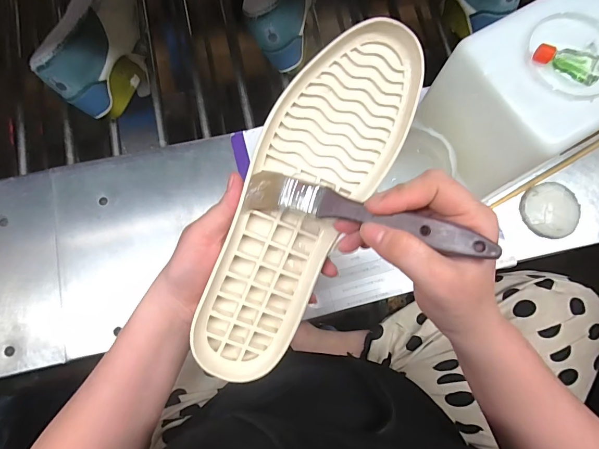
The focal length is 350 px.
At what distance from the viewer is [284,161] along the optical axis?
0.285m

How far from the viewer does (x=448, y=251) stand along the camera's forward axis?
217 millimetres

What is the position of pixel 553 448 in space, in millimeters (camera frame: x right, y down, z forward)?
(181, 160, 251)

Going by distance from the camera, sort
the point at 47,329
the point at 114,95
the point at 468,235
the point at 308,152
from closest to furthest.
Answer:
the point at 468,235, the point at 308,152, the point at 47,329, the point at 114,95

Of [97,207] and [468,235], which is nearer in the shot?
[468,235]

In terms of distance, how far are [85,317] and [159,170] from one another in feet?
0.640

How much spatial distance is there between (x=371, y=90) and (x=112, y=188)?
0.338 metres

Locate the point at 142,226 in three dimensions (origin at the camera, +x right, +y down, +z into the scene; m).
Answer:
(-0.193, 0.003, 0.436)

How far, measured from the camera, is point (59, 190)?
1.423 ft

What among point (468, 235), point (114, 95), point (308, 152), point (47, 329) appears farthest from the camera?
point (114, 95)

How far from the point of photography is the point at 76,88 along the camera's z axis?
431 millimetres

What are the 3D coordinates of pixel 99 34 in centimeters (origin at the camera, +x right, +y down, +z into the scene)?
(-24.9, -23.6, 43.9)

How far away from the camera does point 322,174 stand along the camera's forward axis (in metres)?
0.289

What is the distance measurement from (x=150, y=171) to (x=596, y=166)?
1.875 feet

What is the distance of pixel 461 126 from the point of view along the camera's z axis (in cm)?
36.0

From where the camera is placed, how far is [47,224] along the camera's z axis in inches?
16.97

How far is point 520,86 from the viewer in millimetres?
304

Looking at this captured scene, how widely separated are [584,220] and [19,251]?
693mm

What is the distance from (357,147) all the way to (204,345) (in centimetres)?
20.5

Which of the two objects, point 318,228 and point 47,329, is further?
point 47,329

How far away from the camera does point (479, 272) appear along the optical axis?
0.218 m

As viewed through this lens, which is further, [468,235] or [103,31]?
[103,31]

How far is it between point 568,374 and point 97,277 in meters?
0.591
